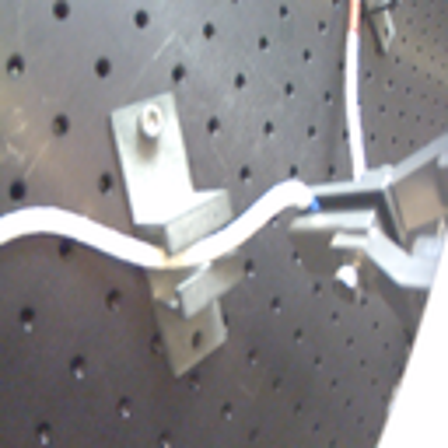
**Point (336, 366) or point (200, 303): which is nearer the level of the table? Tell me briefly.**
It's point (336, 366).

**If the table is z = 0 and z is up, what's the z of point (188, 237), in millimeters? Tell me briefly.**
It's 29 mm up.

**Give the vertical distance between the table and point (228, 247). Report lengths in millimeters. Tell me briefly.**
It's 30 mm up.

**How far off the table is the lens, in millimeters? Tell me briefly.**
The camera is at 140 mm.

